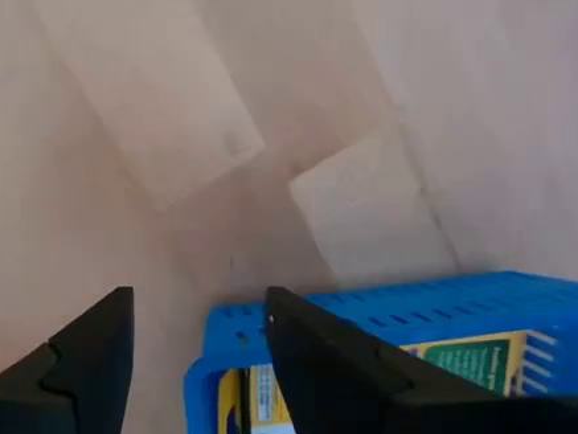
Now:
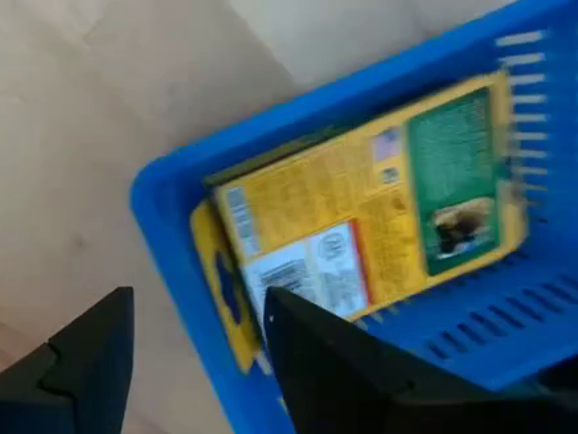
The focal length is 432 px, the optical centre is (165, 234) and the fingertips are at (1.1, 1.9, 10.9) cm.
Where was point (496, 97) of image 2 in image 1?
[512, 347]
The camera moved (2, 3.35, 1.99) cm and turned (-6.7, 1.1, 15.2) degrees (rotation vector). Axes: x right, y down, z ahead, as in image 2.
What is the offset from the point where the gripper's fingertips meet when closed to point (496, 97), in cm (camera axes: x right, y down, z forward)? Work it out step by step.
In image 1: (512, 347)
Lens distortion: small
Corrected for the turn = (512, 347) rotated by (6.7, -1.1, -15.2) degrees = (505, 203)
Shift in y = 203 − 97 = 106 px
Pixels from centre = 203 − 234 = -31 px
Depth = (focal length × move down − pixels from centre × move ahead) ÷ shift = (432 × 3.35 − (-31) × 1.99) ÷ 106 = (1447.2 − (-61.69)) ÷ 106 = 1508.89 ÷ 106 = 14.2 cm
Right of the camera ≈ 11.0 cm
Down from the camera ≈ -4.6 cm
From the fingertips = (right, down, depth) − fingertips = (11.0, -4.6, 14.2) − (1.1, 1.9, 10.9) = (9.9, -6.5, 3.3) cm
Between the fingers? no
